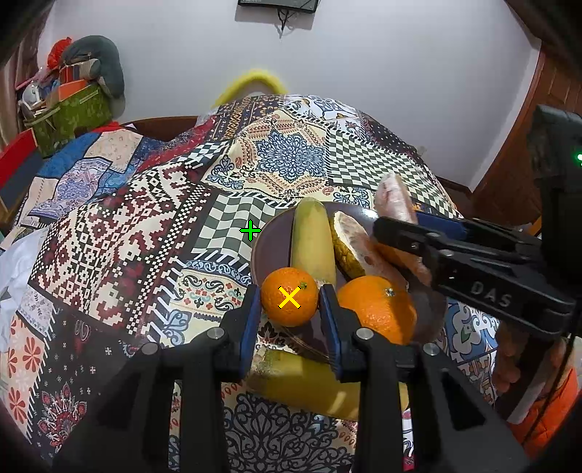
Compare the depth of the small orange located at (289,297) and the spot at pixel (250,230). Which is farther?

spot at pixel (250,230)

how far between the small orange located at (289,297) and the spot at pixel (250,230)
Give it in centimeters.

11.7

